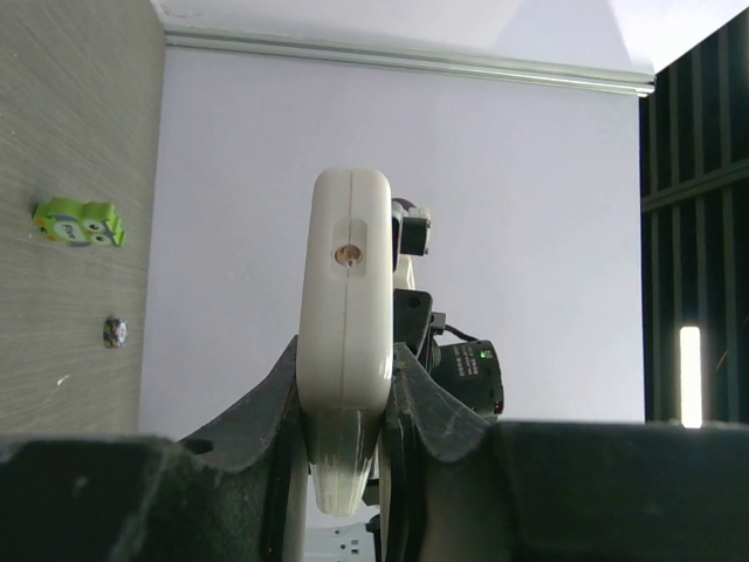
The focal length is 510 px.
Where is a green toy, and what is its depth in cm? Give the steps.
Pixel: (77, 223)
Edge pixels: (35, 222), (119, 222)
Size in the image = 119 - 35 = 84 px
Real size ≈ 7.4 cm
Distance = focal length * real size / size in the image = 510 * 7.4 / 84 = 44.9 cm
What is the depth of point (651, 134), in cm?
259.7
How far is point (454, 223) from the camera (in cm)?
94.1
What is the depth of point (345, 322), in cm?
9.3
